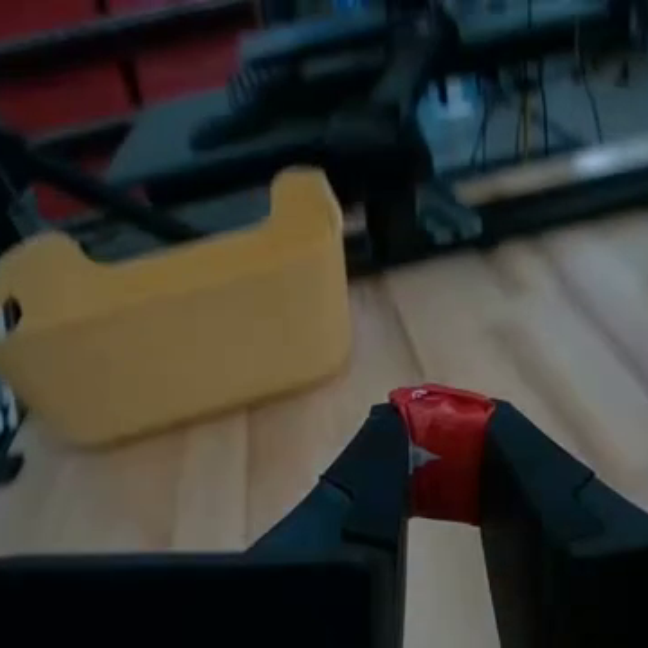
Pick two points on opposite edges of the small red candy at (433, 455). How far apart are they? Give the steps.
Real size: about 2.3 cm
Opposite edges: (425, 518), (444, 386)
Size in pixels = sqrt((444 - 425)^2 + (518 - 386)^2) = 133 px
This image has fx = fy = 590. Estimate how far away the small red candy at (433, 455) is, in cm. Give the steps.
Distance = focal length * real size / size in pixels = 590 * 2.3 / 133 = 10.2 cm
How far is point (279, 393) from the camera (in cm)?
44.8
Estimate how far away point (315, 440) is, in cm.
40.8
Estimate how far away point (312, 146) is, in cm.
83.7
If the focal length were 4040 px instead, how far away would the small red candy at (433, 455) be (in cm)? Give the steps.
Distance = focal length * real size / size in pixels = 4040 * 2.3 / 133 = 69.9 cm
